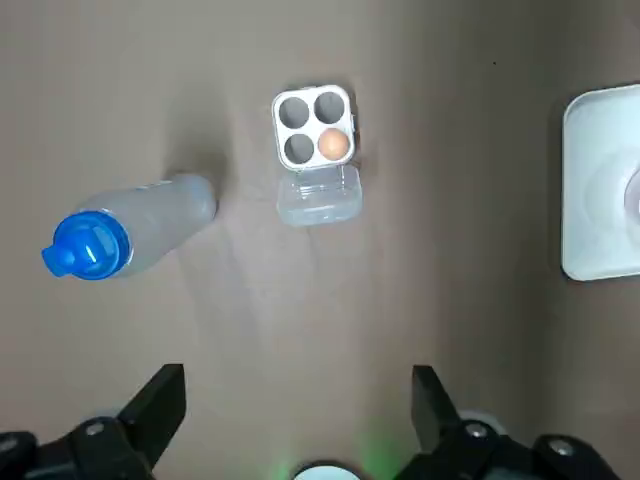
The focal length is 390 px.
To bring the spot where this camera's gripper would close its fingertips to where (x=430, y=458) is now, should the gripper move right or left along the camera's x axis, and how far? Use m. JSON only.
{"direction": "right", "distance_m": 0.031}

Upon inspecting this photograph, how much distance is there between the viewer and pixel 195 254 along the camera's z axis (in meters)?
0.594

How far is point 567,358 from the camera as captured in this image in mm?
617

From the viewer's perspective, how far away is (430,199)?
561 mm

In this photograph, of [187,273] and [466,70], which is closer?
[466,70]

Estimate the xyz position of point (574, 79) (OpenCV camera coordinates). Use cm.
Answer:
(33.8, -22.2, 51.3)

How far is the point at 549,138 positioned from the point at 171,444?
784 millimetres

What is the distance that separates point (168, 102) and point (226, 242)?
0.213m

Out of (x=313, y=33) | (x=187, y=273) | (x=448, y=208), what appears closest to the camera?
(x=313, y=33)

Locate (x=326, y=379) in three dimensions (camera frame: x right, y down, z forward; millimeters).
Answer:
(8, 222, 641)

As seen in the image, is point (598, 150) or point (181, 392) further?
point (598, 150)

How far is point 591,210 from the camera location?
0.556 meters

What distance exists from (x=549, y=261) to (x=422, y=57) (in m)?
0.350

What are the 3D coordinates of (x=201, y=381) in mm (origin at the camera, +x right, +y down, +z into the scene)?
(-202, 229, 650)

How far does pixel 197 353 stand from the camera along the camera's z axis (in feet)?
2.091

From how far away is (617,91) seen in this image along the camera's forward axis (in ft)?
1.679

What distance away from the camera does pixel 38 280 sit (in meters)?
0.611

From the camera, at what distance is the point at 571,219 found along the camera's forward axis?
56.0 cm

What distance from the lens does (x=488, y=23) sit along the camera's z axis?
500mm

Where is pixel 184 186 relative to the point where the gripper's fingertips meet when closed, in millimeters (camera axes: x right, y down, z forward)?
(-168, -126, 341)

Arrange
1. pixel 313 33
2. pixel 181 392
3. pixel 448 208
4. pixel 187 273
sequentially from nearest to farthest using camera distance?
1. pixel 181 392
2. pixel 313 33
3. pixel 448 208
4. pixel 187 273

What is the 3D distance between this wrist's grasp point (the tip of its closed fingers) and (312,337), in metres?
0.477

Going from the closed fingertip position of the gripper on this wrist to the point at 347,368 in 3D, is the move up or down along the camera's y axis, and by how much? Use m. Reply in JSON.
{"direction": "down", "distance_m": 0.151}

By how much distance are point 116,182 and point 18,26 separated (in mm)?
232

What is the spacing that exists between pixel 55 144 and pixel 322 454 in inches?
25.79

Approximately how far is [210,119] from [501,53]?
0.402m

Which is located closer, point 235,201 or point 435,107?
point 435,107
